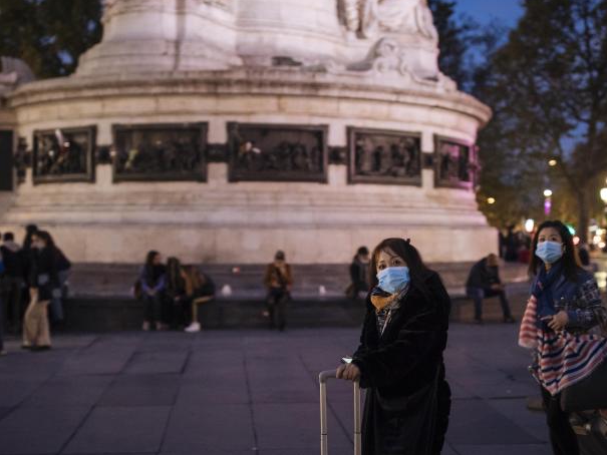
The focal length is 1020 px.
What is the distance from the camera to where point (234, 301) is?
1643cm

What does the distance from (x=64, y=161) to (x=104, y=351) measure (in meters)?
8.57

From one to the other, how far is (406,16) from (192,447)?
61.6 ft

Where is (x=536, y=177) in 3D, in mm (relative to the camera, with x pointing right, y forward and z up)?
(14207, 61686, 3039)

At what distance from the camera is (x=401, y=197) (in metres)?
21.2

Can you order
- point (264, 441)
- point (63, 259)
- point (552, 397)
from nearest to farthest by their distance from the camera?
point (552, 397), point (264, 441), point (63, 259)

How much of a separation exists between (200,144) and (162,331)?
5.19m

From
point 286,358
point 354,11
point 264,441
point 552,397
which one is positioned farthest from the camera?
point 354,11

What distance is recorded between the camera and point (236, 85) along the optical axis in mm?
19822

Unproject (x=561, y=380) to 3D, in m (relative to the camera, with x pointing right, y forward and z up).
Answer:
(1.55, 6.02, -0.92)

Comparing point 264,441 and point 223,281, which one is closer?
point 264,441

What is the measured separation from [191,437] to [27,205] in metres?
14.9

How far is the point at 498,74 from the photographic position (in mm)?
49305

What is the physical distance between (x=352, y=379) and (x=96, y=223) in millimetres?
15828

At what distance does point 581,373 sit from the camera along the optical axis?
19.7ft

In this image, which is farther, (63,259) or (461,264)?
(461,264)

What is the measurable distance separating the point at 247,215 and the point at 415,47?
7.46m

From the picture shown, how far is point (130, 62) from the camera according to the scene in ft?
69.5

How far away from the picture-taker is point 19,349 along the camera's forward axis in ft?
45.6

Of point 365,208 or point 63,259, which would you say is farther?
point 365,208

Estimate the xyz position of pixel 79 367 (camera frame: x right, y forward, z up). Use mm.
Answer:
(-2633, 12054, -1651)

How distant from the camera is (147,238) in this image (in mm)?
19439

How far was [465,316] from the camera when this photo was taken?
1732cm
